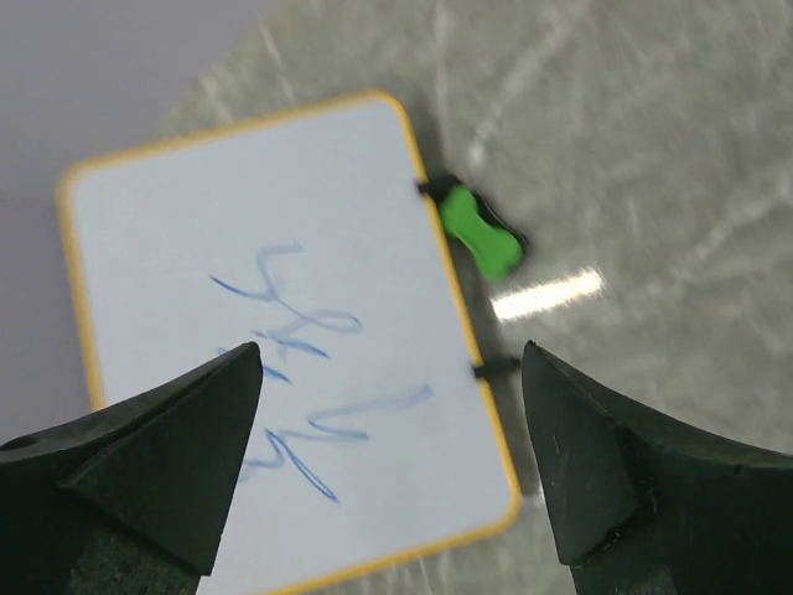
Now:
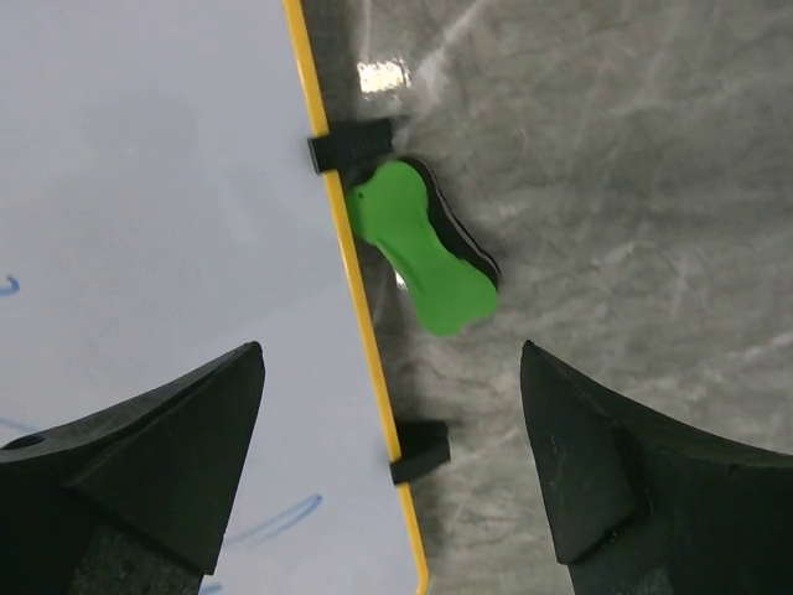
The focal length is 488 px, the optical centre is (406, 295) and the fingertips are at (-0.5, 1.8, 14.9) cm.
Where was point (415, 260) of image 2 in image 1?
[475, 237]
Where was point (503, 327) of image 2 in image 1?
[538, 275]
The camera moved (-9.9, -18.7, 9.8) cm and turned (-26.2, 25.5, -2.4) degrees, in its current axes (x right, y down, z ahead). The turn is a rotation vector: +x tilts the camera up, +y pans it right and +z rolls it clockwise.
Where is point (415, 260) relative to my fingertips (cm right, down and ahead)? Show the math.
In image 1: (475, 237)
Lens distortion: small
With the camera's turn undone = (475, 237) rotated by (26.2, -25.5, 2.4) degrees = (249, -35)
Disparity in y = -35 - 260 = -295 px
Pixels from centre = -35 - 295 = -330 px
Depth = (focal length · move down - pixels from centre · move ahead) / disparity = (488 · (-18.7) - (-330) · 9.8) / (-295) = (-9125.6 - (-3234)) / (-295) = -5891.6 / (-295) = 20.0 cm
Right of the camera = (x - centre x) · depth / focal length = (415 - 406) · 20.0 / 488 = 0.4 cm
Down from the camera = (y - centre y) · depth / focal length = (260 - 295) · 20.0 / 488 = -1.4 cm
Offset = (right, down, depth) - fingertips = (0.4, -1.4, 20.0) - (-0.5, 1.8, 14.9) = (0.9, -3.2, 5.1) cm
Between the fingers? no
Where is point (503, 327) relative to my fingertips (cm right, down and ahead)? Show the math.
In image 1: (538, 275)
Lens distortion: small
With the camera's turn undone = (538, 275) rotated by (26.2, -25.5, 2.4) degrees = (321, 30)
Disparity in y = 30 - 327 = -297 px
Pixels from centre = 30 - 295 = -265 px
Depth = (focal length · move down - pixels from centre · move ahead) / disparity = (488 · (-18.7) - (-265) · 9.8) / (-297) = (-9125.6 - (-2597)) / (-297) = -6528.6 / (-297) = 22.0 cm
Right of the camera = (x - centre x) · depth / focal length = (503 - 406) · 22.0 / 488 = 4.4 cm
Down from the camera = (y - centre y) · depth / focal length = (327 - 295) · 22.0 / 488 = 1.4 cm
Offset = (right, down, depth) - fingertips = (4.4, 1.4, 22.0) - (-0.5, 1.8, 14.9) = (4.9, -0.4, 7.1) cm
Between the fingers? no
